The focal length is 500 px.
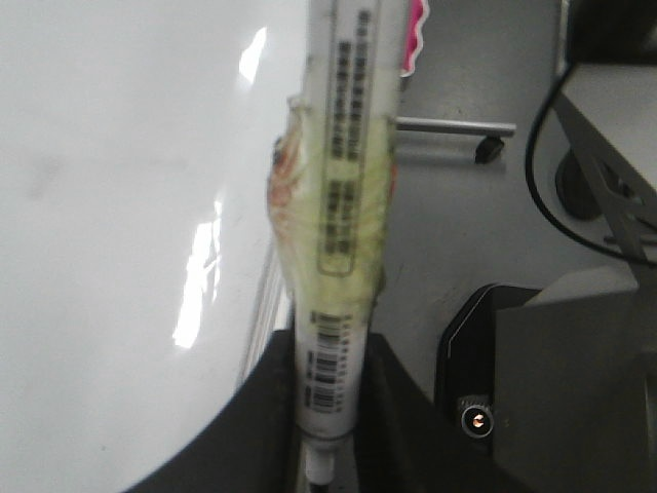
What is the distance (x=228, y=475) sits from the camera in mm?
63

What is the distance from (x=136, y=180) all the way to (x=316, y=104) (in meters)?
0.173

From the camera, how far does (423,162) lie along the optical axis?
4.132ft

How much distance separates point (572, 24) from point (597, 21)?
26 mm

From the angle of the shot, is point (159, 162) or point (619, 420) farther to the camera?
point (619, 420)

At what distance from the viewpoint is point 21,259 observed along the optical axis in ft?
0.625

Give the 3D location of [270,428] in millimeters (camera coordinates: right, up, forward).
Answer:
(-9, -30, 75)

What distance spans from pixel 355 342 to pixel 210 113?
7.14 inches

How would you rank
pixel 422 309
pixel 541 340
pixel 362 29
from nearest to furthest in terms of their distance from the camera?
pixel 362 29 < pixel 541 340 < pixel 422 309

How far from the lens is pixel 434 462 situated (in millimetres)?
68

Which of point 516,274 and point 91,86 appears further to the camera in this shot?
point 516,274

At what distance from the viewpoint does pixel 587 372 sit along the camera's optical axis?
574 mm

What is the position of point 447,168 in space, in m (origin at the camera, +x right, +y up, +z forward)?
(0.290, 0.140, 1.245)

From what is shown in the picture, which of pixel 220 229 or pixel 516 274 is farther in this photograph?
pixel 516 274

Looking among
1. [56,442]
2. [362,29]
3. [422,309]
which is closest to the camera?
[362,29]

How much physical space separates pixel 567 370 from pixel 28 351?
0.604m

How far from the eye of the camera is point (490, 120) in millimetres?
1271

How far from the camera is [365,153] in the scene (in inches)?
2.56

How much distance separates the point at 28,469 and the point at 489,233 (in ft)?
3.619

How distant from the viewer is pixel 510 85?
1.297 metres

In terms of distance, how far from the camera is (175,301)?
21.1 cm

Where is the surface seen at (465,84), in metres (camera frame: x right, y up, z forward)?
(0.351, 0.364, 1.309)
